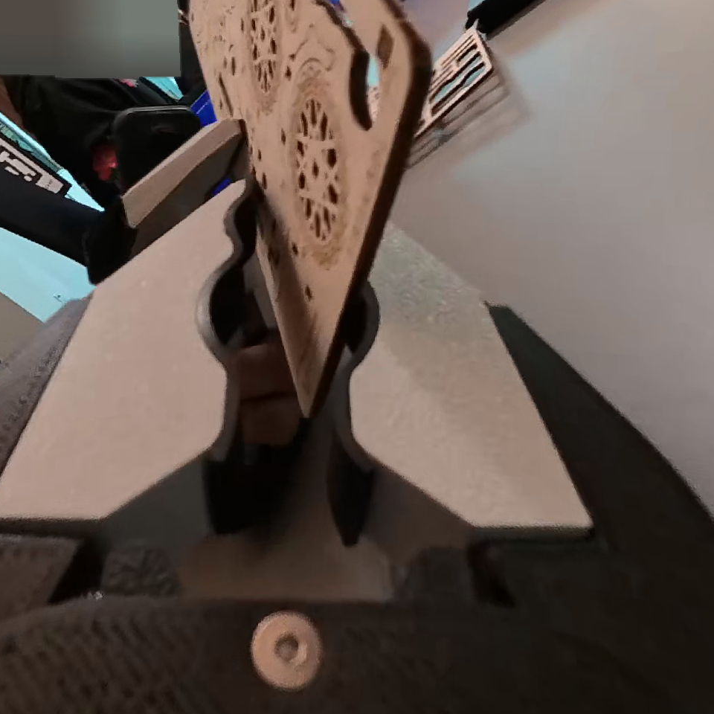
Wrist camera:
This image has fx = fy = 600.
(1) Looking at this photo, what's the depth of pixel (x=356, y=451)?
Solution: Approx. 7.7 cm.
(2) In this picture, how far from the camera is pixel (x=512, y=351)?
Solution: Approx. 9.0 cm.
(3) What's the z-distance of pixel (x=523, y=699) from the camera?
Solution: Approx. 5.5 cm.
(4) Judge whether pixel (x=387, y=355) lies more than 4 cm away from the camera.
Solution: Yes.
